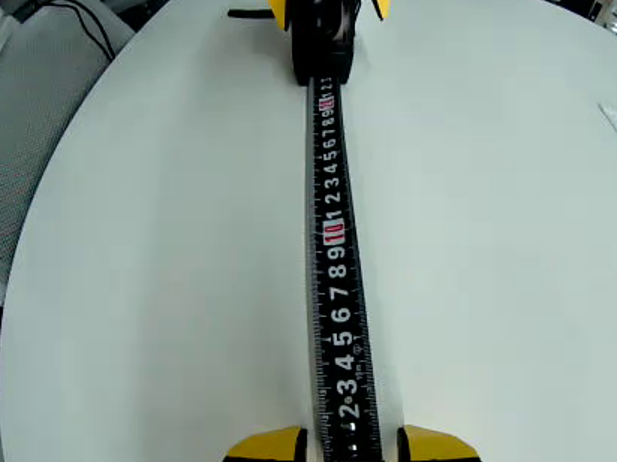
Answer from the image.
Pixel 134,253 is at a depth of 169 millimetres.
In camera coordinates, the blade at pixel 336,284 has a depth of 134 millimetres.
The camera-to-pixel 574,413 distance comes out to 98 millimetres.
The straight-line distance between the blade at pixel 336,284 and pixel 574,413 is 143 millimetres.
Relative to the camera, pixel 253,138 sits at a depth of 200 millimetres.
